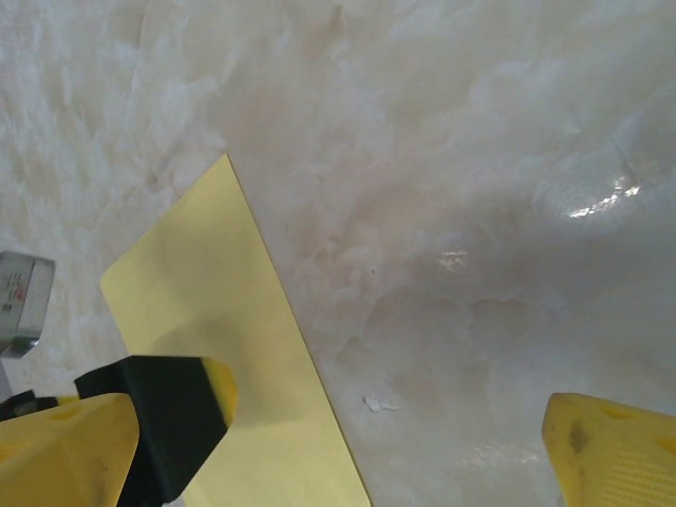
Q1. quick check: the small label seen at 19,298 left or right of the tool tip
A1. Left

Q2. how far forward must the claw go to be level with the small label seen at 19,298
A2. Roughly 9.2 centimetres

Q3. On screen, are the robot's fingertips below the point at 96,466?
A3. No

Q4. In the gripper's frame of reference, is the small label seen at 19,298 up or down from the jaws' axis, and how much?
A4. Down by 2.5 centimetres

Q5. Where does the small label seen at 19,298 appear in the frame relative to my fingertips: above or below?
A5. Above

